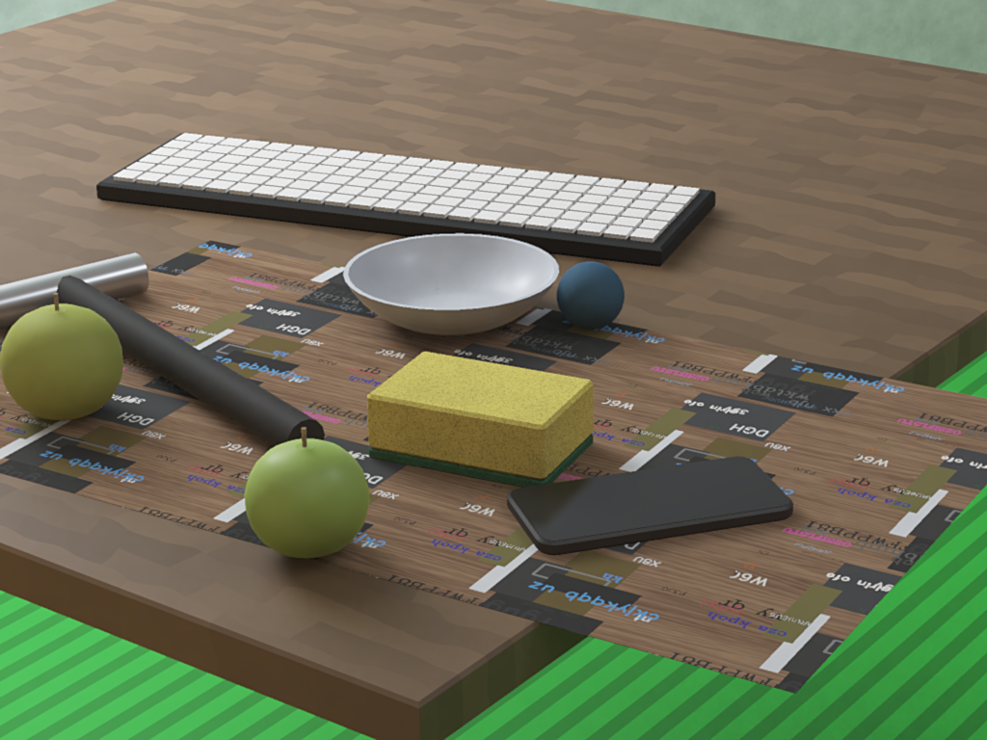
* **sensor-to-hammer at x=159, y=345 distance:** 5 feet
* **distance from camera to the ball at x=590, y=295:** 5 feet
* **more distant: the sponge at x=481, y=419 or point x=637, y=101:** Point x=637, y=101
